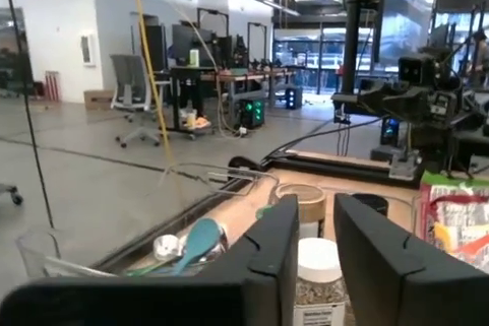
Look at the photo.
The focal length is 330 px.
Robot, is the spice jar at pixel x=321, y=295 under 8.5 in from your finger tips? yes
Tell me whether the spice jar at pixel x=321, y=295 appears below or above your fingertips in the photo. below
